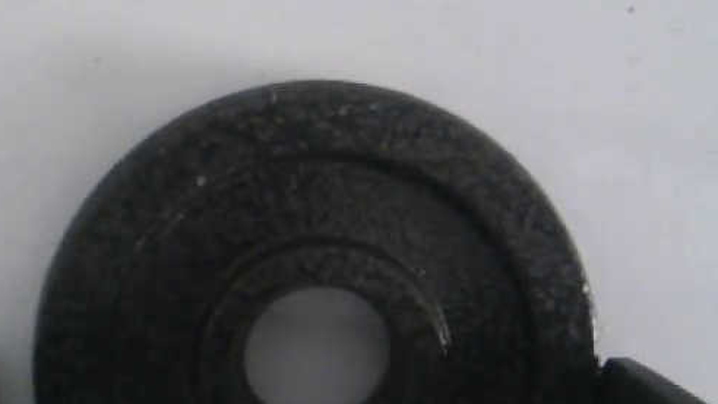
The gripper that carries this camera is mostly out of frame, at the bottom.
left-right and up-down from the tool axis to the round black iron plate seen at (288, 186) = left 0.0 cm, up 3.7 cm
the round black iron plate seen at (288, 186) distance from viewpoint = 10.9 cm
